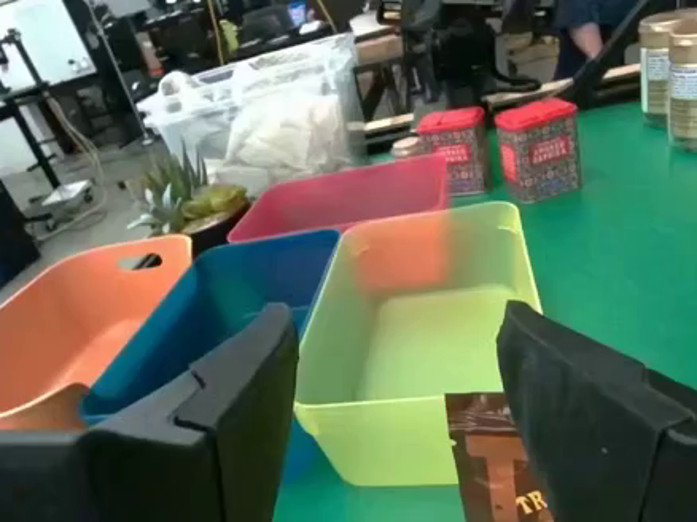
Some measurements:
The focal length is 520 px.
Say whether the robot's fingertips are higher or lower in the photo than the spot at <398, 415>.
Higher
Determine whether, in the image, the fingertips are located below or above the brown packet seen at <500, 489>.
Above
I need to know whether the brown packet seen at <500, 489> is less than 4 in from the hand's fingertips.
Yes
